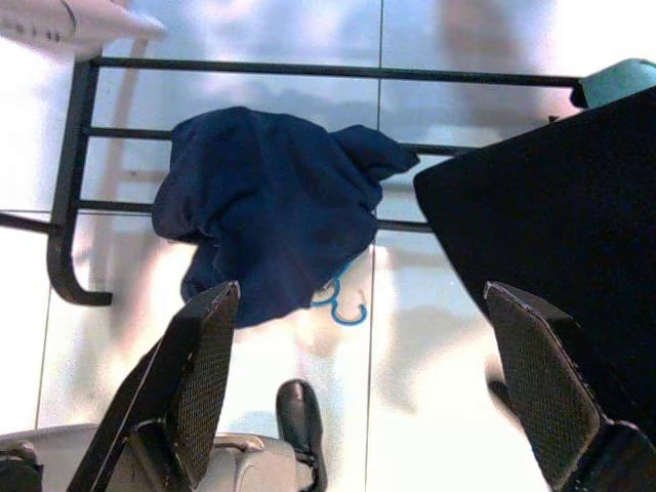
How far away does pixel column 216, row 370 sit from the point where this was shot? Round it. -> Approx. 0.09 m.
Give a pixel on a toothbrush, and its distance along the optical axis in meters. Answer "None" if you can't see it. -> None
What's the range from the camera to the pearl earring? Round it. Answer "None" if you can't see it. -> None
